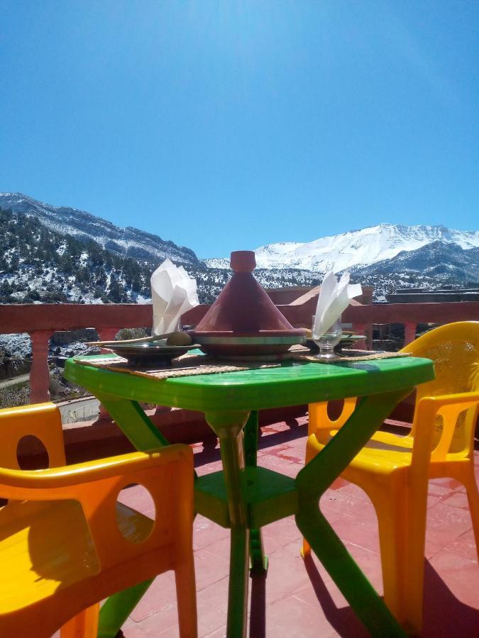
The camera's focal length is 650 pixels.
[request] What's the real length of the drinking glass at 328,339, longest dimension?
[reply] ~11cm
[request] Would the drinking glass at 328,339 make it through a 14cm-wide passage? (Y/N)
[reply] Y
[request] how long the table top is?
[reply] ~71cm
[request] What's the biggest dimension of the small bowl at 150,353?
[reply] ~20cm
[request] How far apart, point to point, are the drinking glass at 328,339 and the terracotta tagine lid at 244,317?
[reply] ~22cm
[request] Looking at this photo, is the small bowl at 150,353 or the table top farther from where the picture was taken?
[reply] The small bowl
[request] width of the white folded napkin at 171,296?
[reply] ~13cm
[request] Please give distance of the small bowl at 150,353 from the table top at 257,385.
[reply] ~38cm
